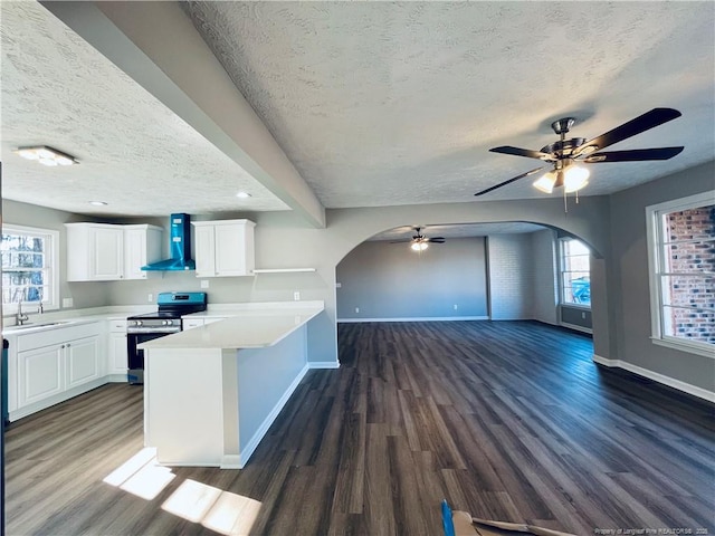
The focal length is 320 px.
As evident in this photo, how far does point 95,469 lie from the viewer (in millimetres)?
2336

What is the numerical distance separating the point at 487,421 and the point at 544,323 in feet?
20.5

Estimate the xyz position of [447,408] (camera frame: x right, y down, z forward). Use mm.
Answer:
(916, 1428, 3227)

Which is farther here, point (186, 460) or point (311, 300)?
point (311, 300)

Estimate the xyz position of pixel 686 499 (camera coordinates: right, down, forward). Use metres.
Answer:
(1.98, 1.39, 1.90)

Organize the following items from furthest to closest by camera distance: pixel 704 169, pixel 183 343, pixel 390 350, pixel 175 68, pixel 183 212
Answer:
pixel 390 350
pixel 183 212
pixel 704 169
pixel 183 343
pixel 175 68

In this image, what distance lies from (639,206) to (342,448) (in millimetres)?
4567

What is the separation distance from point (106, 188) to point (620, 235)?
20.7 ft

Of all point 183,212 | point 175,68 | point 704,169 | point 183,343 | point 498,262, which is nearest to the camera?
point 175,68

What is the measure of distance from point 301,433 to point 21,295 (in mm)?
3800

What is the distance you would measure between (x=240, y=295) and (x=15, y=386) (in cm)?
242

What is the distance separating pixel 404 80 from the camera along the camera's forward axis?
1722 millimetres

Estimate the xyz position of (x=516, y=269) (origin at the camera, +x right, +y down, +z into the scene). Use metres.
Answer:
(4.33, 0.05, 8.61)

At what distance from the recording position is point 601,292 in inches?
180

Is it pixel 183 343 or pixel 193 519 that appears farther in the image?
pixel 183 343

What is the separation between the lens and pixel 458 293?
8984 millimetres

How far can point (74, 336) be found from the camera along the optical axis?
3766 millimetres

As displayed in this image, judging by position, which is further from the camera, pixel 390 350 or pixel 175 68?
pixel 390 350

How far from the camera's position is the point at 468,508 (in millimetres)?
1854

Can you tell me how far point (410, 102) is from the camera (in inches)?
76.2

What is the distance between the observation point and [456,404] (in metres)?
3.30

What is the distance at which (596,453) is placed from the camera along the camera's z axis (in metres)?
2.38

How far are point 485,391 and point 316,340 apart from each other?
7.67 feet
